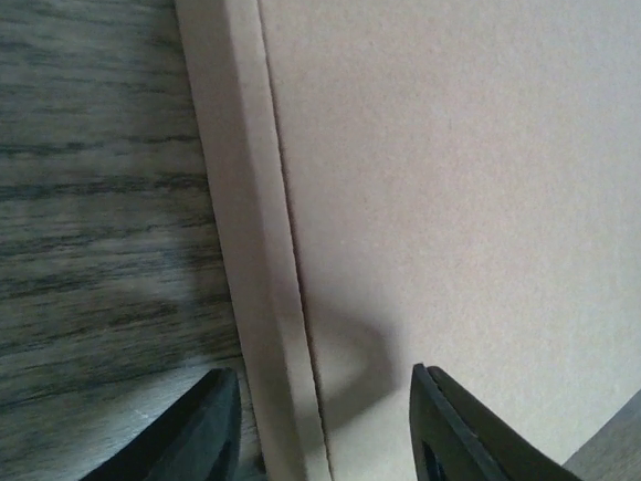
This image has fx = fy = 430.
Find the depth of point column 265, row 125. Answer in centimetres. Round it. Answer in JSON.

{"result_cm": 8}

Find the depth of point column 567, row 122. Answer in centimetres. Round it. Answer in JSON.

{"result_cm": 13}

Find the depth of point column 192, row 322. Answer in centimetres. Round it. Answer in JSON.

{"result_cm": 11}

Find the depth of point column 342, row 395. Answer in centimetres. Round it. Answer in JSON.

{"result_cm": 9}

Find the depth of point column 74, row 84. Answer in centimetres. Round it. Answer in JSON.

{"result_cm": 9}

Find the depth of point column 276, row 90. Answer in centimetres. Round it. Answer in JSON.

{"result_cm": 8}

